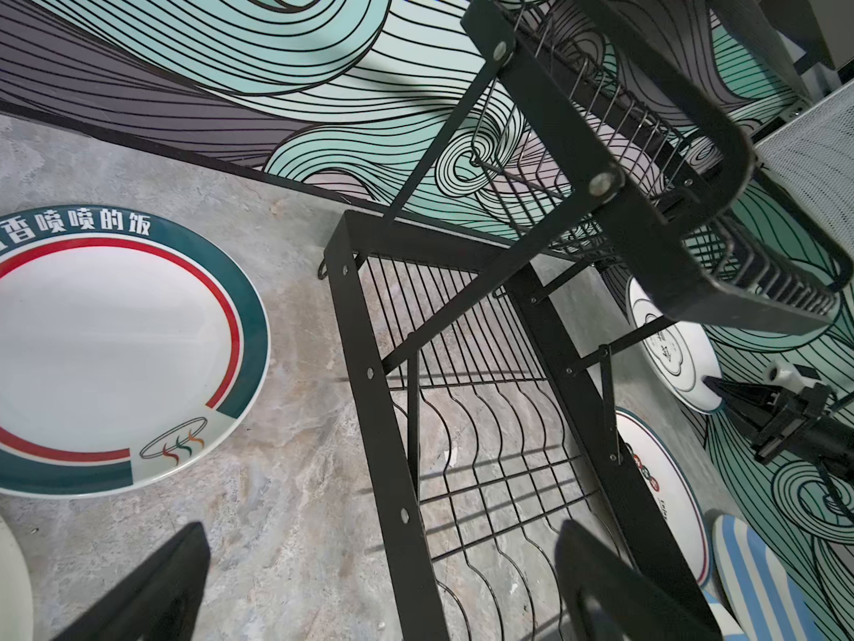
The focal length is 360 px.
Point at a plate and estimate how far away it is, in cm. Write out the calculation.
Position in the image: (74, 332)
Endpoints: (72, 205), (72, 496)
Apparent size = 496 - 205 = 291 px
Real size ≈ 19.0 cm
Distance = focal length · real size / apparent size = 360 · 19.0 / 291 = 23.5 cm
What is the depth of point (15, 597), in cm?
17.5
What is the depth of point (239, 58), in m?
0.34
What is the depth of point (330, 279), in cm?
34.4
